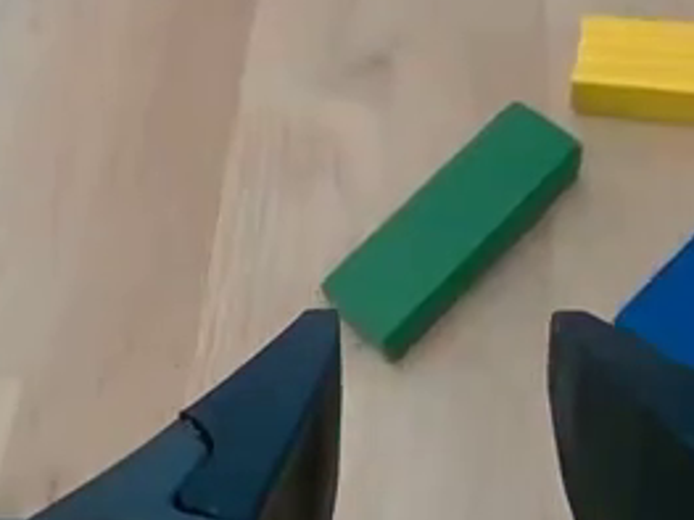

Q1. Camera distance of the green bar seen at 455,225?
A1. 216 mm, roughly.

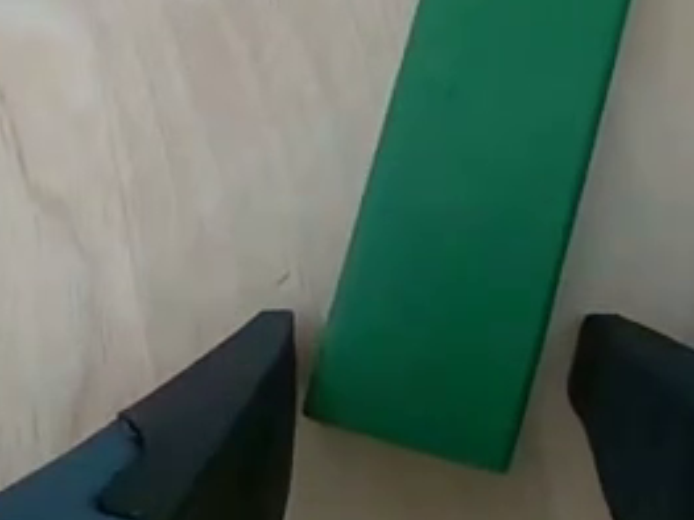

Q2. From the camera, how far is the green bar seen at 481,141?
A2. 98 mm, roughly.

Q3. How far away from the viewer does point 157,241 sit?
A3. 111 mm.

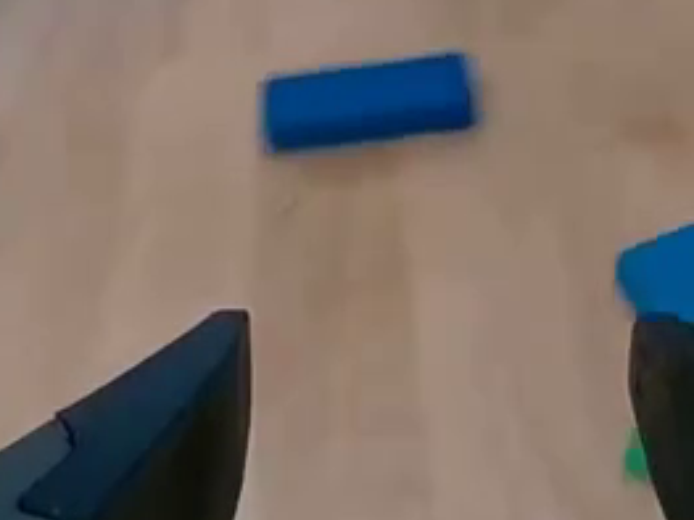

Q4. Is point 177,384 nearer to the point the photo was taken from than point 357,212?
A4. Yes.

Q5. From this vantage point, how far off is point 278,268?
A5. Estimated at 265 mm.

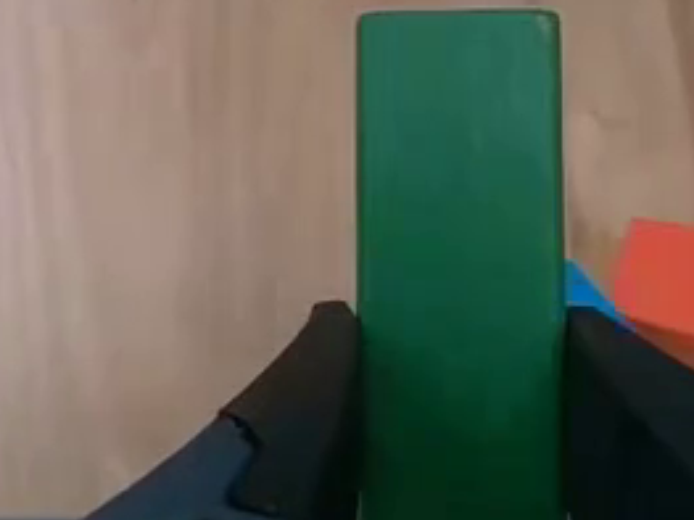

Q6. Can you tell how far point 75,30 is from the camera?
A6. It's about 182 mm away.

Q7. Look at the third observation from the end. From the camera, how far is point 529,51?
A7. It's about 97 mm away.

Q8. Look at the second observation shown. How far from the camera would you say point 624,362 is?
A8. I'd say 93 mm.

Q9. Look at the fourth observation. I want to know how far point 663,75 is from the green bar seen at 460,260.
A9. 168 mm

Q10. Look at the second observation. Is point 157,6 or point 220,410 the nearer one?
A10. Should be point 220,410.

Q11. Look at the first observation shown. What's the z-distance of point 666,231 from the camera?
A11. Its depth is about 219 mm.

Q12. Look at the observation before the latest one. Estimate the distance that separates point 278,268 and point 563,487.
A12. Close to 105 mm.

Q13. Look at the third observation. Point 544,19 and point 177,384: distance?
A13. They're about 263 mm apart.

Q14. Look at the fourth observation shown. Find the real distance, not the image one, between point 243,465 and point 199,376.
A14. Approximately 112 mm.

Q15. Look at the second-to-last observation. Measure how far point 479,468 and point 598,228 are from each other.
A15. It's about 83 mm.

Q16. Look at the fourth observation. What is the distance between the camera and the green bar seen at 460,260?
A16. 98 mm.

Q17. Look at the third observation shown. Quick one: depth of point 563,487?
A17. 214 mm from the camera.

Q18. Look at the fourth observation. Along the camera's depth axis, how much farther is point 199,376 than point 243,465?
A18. Looks like 110 mm.

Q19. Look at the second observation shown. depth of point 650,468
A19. 88 mm or so.

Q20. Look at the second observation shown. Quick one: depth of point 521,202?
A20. Roughly 97 mm from the viewpoint.

